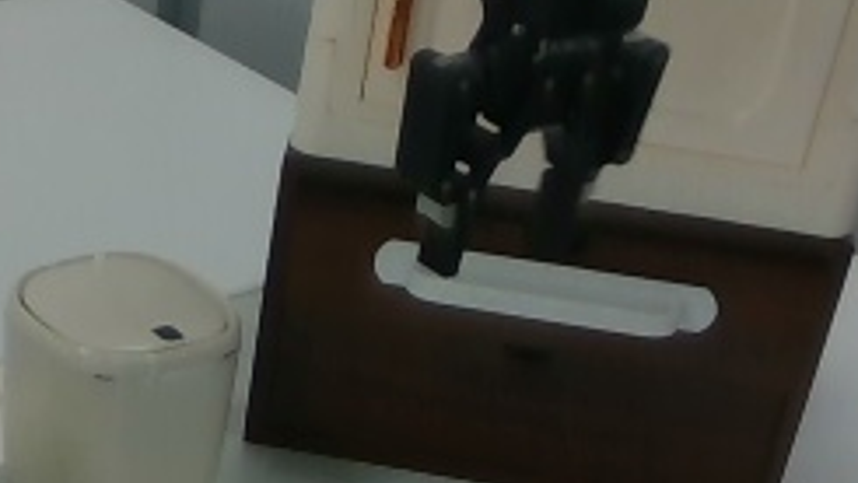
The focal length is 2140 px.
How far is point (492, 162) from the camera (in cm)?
94.4
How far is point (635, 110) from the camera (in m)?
0.983
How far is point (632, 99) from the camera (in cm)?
98.1
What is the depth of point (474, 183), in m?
0.945
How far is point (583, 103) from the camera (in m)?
0.950
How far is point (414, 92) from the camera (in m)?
0.922
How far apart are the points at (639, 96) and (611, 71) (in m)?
0.026
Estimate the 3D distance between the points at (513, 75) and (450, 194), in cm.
5.9
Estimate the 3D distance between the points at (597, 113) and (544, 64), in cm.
4.4
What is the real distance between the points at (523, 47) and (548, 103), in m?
0.029
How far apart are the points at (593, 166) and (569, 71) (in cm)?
5.9
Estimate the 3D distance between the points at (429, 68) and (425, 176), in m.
0.048
